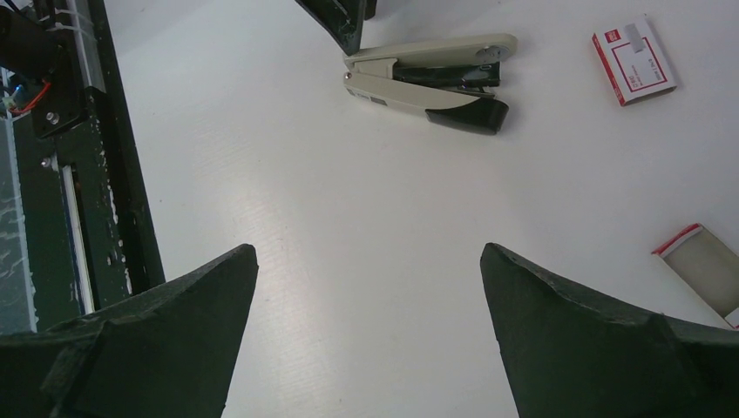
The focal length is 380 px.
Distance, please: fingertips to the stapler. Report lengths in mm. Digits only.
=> 234
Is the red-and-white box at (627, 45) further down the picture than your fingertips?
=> no
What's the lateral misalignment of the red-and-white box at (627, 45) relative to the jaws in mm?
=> right 211
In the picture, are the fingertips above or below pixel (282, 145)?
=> below
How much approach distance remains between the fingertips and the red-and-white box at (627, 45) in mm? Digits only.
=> 213
